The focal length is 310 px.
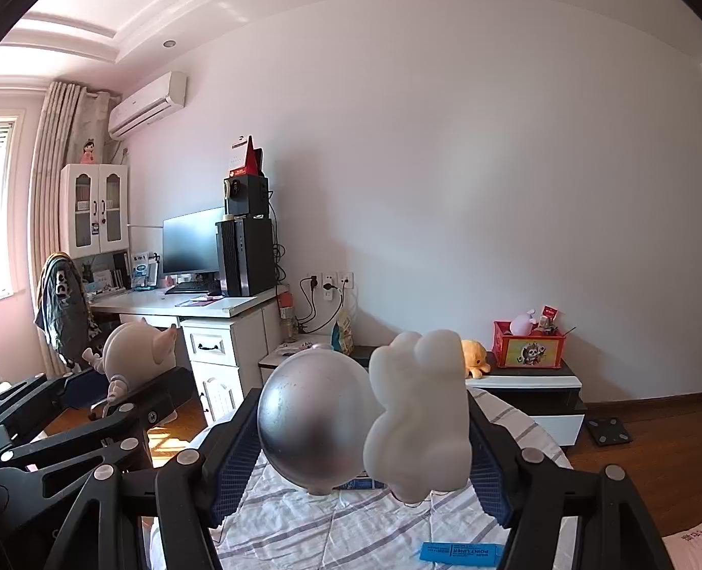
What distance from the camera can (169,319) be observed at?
130.5 centimetres

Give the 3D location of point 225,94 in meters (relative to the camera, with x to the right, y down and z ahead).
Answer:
(-0.817, -1.268, 1.665)

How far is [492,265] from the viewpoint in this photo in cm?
143.2

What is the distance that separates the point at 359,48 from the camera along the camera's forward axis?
1420 millimetres

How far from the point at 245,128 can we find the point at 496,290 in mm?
1687

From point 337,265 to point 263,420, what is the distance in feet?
5.101

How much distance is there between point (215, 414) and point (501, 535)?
57.20 inches

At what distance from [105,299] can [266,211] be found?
130.8 centimetres

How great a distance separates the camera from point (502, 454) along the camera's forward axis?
0.066 metres

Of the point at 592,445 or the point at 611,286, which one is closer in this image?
the point at 592,445

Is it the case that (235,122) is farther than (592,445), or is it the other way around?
(235,122)

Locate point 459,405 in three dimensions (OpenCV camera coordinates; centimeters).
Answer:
(2.7, 2.9, 7.0)

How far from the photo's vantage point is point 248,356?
52.47 inches

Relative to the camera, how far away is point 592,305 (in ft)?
4.277

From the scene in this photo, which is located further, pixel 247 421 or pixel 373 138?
pixel 373 138

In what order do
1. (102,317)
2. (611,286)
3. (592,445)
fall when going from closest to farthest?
(592,445) → (611,286) → (102,317)

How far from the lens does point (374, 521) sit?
268 millimetres

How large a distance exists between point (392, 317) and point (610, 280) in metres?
1.243

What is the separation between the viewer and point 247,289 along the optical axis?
142.0cm

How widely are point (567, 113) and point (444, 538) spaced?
1.866 m

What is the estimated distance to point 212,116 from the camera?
67.32 inches

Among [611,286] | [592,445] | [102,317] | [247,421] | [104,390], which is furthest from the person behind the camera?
[102,317]

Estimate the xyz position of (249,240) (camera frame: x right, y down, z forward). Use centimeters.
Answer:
(-47.4, -21.7, 141.8)
